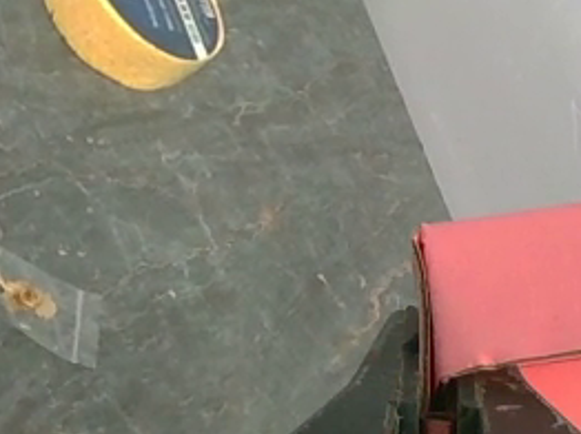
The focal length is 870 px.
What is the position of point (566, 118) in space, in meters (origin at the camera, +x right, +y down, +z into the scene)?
(0.253, -0.092, 0.773)

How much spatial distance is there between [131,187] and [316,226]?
0.16 m

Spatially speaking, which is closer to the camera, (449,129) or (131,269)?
(131,269)

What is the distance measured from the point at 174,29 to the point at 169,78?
3.1 centimetres

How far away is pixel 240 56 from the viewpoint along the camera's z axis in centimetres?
65.6

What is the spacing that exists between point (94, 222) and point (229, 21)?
247 mm

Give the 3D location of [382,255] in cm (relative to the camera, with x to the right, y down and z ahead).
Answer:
(7.2, 3.0, 67.9)

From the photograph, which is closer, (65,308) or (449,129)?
(65,308)

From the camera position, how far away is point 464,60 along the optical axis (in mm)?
841

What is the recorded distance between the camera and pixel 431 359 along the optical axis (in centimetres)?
10.9

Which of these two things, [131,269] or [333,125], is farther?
[333,125]

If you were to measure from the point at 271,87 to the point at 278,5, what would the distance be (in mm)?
103

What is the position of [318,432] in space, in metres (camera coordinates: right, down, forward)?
(0.003, 0.023, 0.095)

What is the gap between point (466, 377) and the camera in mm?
108

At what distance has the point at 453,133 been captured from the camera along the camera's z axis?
0.84m

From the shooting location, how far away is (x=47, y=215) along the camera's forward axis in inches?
17.94

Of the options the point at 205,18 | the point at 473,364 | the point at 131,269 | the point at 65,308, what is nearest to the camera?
the point at 473,364

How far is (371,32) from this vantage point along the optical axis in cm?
85.3

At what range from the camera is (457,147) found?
0.84 meters

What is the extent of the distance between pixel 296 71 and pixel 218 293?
0.25m

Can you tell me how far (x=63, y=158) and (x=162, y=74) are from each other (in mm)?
92

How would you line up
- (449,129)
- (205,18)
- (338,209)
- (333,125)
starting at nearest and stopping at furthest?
1. (205,18)
2. (338,209)
3. (333,125)
4. (449,129)

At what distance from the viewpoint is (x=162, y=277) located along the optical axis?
0.49 meters
